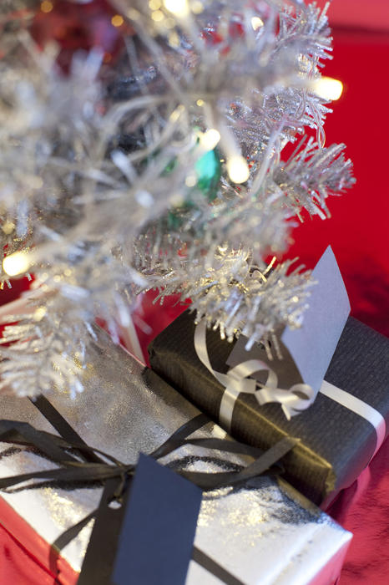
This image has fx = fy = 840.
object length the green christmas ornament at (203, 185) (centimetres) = 5
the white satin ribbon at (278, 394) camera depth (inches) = 24
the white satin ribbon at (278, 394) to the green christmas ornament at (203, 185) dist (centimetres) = 17
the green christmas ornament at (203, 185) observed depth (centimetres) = 52
